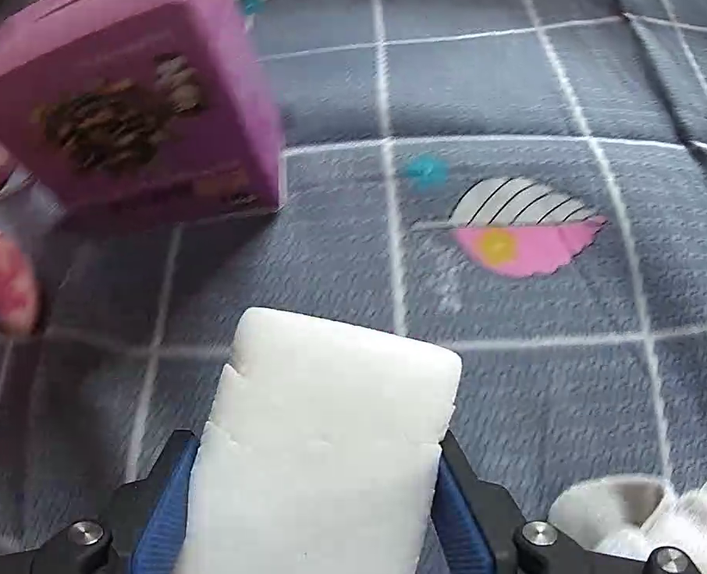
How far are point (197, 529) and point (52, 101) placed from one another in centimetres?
14.8

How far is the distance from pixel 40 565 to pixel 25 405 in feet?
0.548

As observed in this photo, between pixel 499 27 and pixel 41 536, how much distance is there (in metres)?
0.370

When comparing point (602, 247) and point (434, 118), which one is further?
point (434, 118)

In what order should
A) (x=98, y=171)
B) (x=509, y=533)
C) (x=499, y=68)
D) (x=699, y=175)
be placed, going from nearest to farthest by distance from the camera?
(x=509, y=533), (x=98, y=171), (x=699, y=175), (x=499, y=68)

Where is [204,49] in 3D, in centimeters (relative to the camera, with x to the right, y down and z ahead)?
(-4.5, -7.6, 13.3)

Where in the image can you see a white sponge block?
(312, 506)

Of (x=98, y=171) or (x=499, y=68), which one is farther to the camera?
(x=499, y=68)

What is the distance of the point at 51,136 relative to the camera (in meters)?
0.151

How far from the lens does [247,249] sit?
0.212 metres

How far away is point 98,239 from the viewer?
22.0 centimetres

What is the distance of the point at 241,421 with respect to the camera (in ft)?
0.342

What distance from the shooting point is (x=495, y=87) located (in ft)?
0.789

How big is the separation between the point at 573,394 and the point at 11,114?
236 mm

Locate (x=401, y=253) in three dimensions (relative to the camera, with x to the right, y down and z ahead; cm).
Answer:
(2.0, -1.4, 20.1)

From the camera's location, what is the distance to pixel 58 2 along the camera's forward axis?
0.441ft

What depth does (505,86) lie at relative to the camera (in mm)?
240

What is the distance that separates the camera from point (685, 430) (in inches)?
5.86
